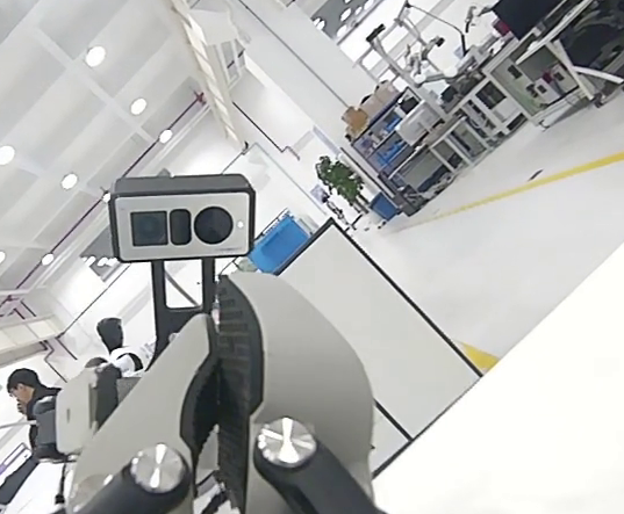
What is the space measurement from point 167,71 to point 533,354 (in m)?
6.456

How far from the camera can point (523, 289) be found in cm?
282.4

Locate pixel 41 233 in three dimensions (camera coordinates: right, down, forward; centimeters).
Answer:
(-307.4, -32.2, 613.7)

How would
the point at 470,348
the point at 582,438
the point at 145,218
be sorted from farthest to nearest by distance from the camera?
the point at 470,348, the point at 582,438, the point at 145,218

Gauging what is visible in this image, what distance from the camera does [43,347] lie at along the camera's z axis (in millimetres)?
6476

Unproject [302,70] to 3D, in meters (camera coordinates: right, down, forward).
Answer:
(-0.050, -1.790, 5.571)

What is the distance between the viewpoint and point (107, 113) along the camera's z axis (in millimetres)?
5758

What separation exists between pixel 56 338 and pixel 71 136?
2.585 metres

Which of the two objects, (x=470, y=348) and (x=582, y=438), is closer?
(x=582, y=438)

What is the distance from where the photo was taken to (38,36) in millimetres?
4244

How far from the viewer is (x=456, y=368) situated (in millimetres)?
2206

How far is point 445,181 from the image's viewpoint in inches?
256.87

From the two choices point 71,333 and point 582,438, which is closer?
point 582,438

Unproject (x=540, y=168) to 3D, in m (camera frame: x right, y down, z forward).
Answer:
(1.676, -0.637, 4.507)

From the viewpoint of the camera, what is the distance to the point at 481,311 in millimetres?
2997

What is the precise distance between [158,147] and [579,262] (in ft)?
17.767

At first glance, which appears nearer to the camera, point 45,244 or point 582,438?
point 582,438

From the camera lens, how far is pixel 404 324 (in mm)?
2213

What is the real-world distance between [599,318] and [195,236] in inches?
15.56

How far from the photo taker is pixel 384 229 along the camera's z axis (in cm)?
682.4

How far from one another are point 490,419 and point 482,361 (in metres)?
2.066

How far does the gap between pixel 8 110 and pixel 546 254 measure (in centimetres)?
421.4

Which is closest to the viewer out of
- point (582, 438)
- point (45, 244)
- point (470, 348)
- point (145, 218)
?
point (145, 218)
